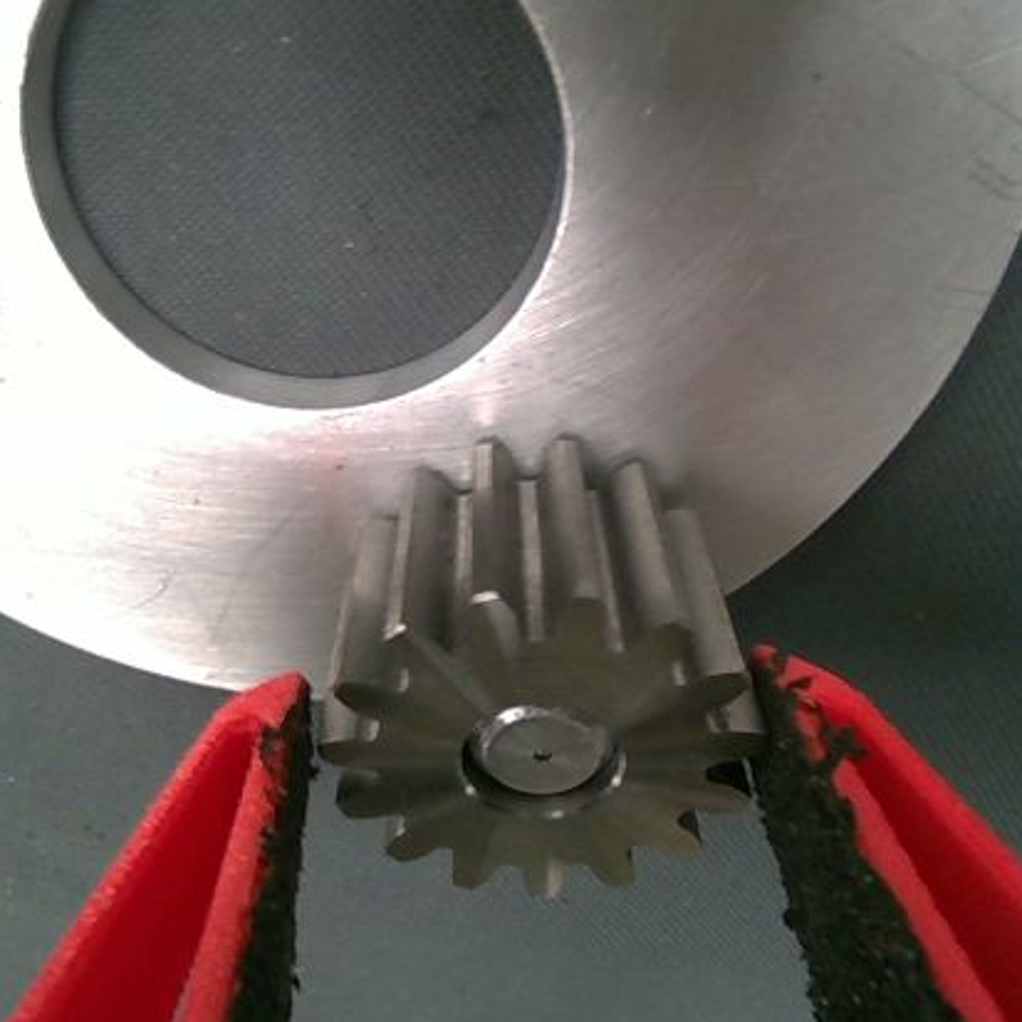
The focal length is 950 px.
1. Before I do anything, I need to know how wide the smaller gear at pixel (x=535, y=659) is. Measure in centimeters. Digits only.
3.9
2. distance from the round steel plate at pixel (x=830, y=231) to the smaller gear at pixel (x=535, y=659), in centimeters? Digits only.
4.9
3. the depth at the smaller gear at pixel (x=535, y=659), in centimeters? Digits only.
8.3
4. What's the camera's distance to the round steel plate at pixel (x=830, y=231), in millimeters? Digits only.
91
